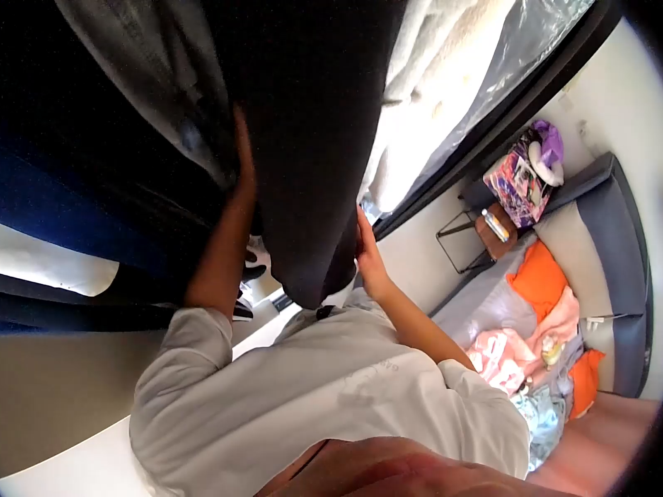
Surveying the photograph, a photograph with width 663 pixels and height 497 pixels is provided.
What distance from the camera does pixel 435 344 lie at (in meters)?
0.42

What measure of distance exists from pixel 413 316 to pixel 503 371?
112.3 centimetres

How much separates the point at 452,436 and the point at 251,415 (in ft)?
0.68

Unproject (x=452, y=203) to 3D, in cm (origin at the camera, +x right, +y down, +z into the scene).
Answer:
(86.4, -31.3, 164.7)

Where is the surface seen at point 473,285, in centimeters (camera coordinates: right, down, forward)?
(80.3, 21.0, 126.9)

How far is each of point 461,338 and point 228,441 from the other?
1.23 metres

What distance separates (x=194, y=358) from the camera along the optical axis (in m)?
0.26

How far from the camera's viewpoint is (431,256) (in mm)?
1596

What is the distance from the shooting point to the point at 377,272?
1.346 ft

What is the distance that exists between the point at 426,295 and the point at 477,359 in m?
0.60

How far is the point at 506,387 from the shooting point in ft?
3.42

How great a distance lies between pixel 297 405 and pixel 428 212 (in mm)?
1619

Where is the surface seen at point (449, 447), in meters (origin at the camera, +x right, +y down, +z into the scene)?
(0.125, 0.196, 0.176)

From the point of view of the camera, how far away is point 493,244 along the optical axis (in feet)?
3.96

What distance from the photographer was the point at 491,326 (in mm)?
1109

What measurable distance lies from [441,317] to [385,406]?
1189mm

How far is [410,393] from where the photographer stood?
25.9cm

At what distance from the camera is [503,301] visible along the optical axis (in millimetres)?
1128
